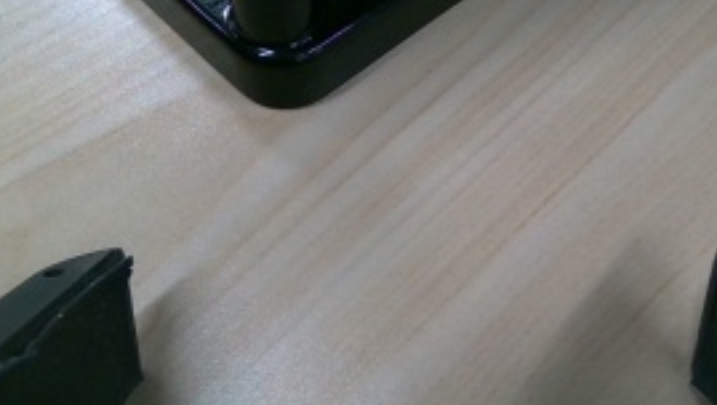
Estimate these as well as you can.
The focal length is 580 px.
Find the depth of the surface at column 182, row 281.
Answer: 10.3 cm
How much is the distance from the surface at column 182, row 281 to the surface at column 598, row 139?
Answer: 8.7 cm
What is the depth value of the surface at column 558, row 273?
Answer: 10.5 cm
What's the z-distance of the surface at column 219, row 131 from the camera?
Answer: 11.9 cm
